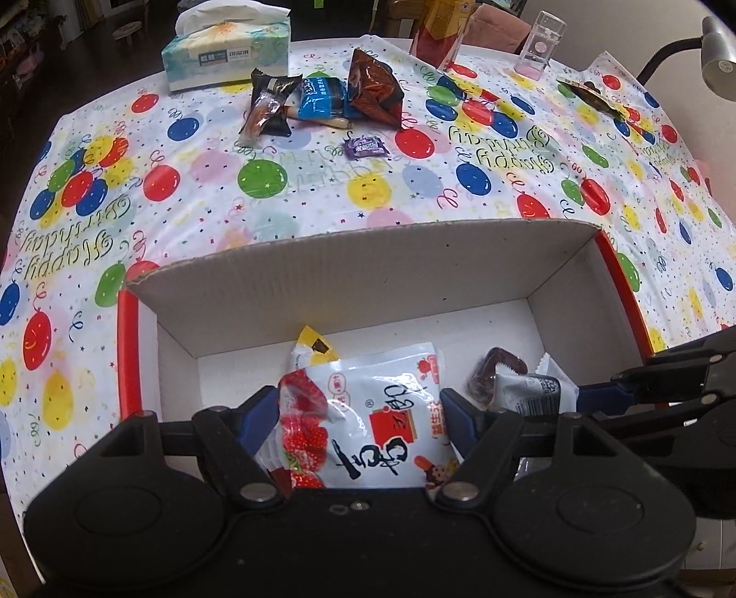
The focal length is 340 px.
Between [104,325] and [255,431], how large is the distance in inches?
7.73

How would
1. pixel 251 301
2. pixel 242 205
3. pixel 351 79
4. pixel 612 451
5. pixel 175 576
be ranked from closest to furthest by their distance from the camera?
pixel 175 576 < pixel 612 451 < pixel 251 301 < pixel 242 205 < pixel 351 79

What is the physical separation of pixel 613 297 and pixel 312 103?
1.063 ft

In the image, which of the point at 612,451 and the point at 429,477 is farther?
the point at 429,477

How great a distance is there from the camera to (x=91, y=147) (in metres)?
0.286

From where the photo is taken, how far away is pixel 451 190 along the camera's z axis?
31.4 centimetres

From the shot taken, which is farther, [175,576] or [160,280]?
[160,280]

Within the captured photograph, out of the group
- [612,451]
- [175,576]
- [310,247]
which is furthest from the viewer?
[310,247]

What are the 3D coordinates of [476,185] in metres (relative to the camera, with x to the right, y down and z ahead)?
(0.118, -0.131, 0.322)

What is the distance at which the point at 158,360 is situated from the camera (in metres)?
0.147

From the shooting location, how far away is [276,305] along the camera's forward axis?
185 mm

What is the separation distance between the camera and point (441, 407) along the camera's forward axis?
5.34 inches

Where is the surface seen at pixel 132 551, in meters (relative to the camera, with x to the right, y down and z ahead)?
(-0.038, 0.039, 0.036)

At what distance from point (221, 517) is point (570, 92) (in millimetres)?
752

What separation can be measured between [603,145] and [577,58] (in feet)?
2.136

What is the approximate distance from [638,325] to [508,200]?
203mm

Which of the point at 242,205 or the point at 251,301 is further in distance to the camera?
the point at 242,205

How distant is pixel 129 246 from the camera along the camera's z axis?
0.803 ft

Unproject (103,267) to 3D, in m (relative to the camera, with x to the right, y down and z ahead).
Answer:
(-0.223, -0.039, 0.233)

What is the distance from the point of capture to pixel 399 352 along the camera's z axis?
0.143 meters

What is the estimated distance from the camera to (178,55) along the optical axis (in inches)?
11.01

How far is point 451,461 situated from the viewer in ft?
0.422

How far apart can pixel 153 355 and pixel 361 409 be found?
3.82 inches
